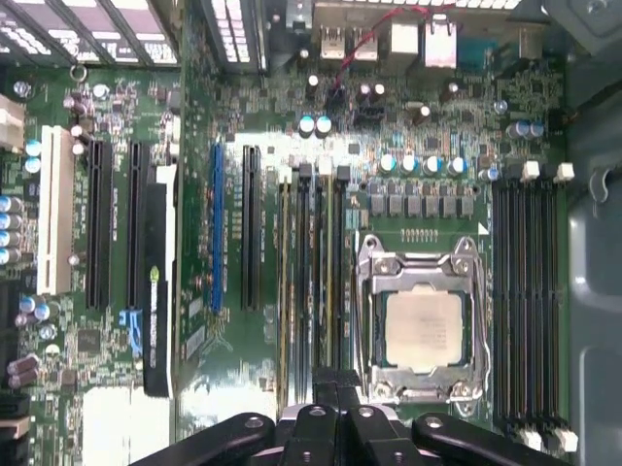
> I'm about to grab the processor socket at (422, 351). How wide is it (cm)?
Somewhere near 7.5 cm.
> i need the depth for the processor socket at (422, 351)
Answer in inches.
Close to 8.3 in.
